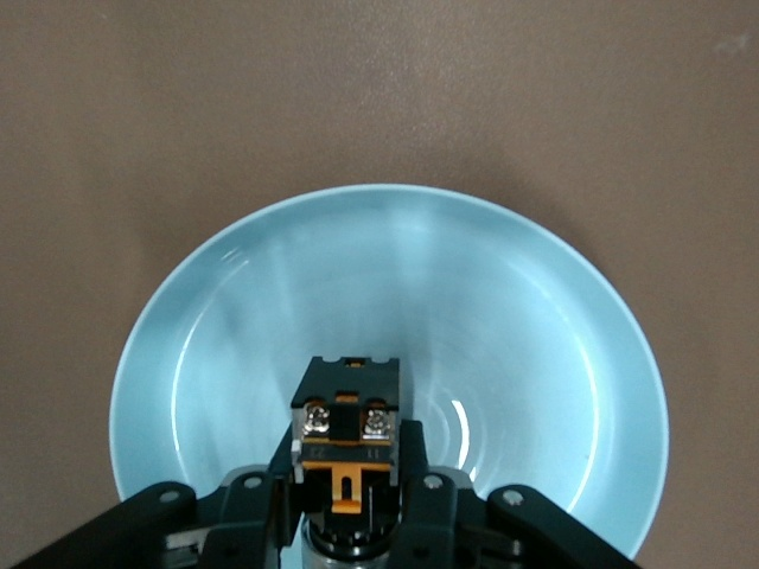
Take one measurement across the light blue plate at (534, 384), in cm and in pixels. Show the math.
Actual size ≈ 17.3 cm
Edge pixels: (136, 326), (660, 386)
Apparent size = √((660 - 136)² + (386 - 326)²) = 527 px
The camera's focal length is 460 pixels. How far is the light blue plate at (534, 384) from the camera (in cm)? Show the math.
Distance = focal length · actual size / apparent size = 460 · 17.3 / 527 = 15.1 cm
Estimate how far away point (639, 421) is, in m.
0.16
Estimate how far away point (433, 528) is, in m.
0.09
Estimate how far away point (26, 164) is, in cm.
15.8
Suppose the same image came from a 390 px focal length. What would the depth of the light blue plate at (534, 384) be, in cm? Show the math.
Distance = focal length · actual size / apparent size = 390 · 17.3 / 527 = 12.8 cm
